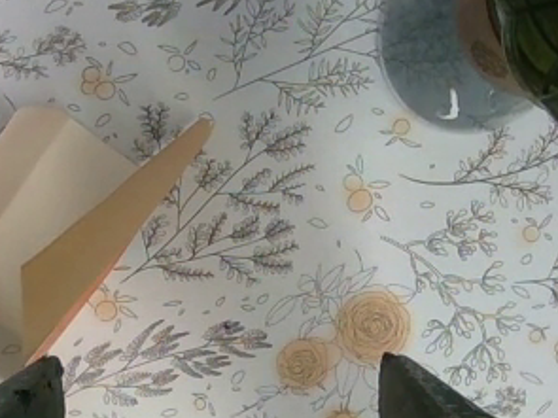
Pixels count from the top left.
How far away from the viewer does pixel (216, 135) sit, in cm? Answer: The depth is 36.9cm.
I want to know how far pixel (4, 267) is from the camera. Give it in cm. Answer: Somewhere near 35.1cm.
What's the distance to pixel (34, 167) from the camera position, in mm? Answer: Depth: 352mm.
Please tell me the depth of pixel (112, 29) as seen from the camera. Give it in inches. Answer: About 14.1in from the camera.
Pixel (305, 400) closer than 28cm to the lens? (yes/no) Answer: no
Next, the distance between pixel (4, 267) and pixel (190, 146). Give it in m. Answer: About 0.107m apart.
